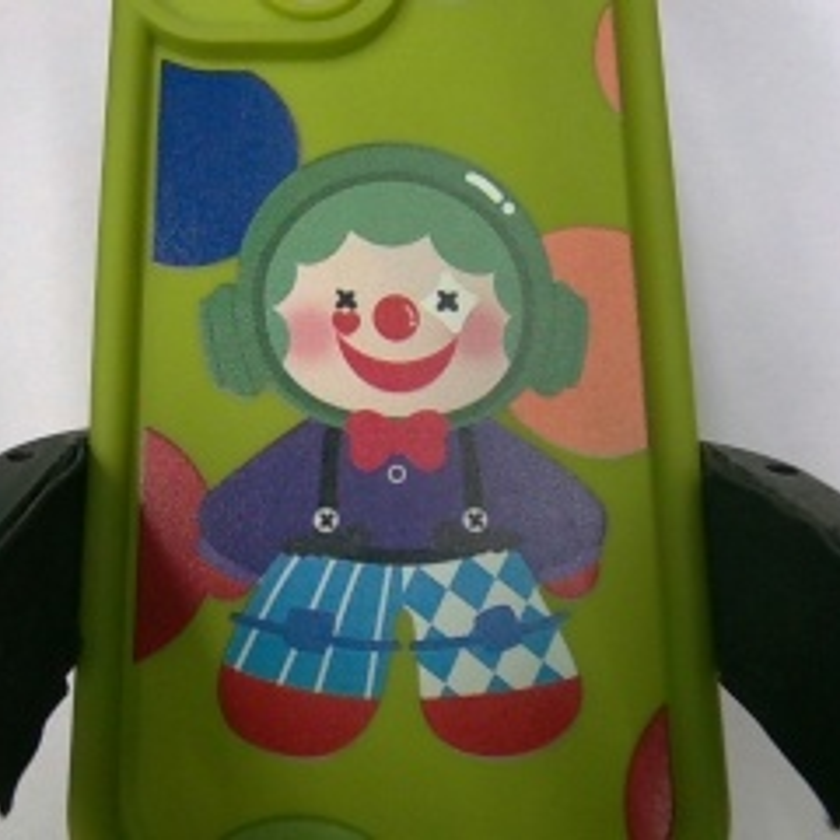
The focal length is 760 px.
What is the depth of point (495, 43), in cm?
9.2
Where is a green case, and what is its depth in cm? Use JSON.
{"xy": [397, 659], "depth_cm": 8.0}
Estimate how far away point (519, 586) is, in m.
0.081
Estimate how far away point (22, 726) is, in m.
0.070
